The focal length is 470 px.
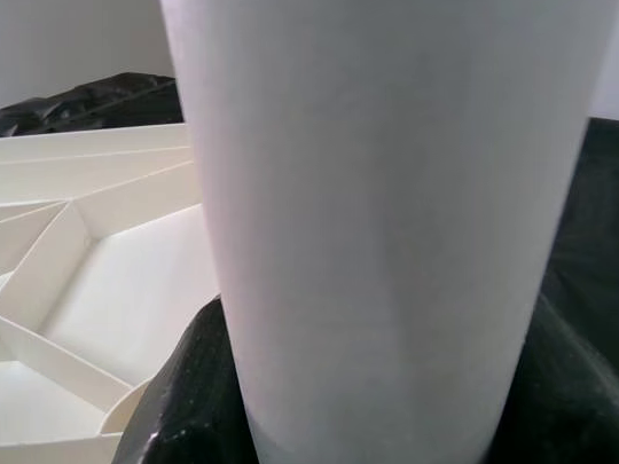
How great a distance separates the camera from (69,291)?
0.793 feet

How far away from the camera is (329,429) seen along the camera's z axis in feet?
0.176

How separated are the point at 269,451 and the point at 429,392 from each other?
0.023 metres

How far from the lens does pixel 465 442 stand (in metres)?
0.056

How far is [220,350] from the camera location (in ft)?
0.209

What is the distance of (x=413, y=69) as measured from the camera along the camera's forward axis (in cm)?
4.0

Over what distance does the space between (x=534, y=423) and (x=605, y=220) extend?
1.003 ft

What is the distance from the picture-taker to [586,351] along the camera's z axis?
0.197ft

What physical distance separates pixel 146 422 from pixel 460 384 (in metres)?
0.039

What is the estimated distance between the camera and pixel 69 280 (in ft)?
0.819

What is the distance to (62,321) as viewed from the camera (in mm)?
218

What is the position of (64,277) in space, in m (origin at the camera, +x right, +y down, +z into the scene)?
(-0.130, 0.024, 0.246)

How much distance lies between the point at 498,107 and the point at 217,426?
47 millimetres

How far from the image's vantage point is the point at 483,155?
44 mm

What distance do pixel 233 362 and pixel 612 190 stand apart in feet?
1.204

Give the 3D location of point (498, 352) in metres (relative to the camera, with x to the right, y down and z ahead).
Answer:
(0.022, 0.014, 0.053)

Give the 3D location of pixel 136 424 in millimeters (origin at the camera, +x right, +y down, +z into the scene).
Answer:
(-22, 25, 59)
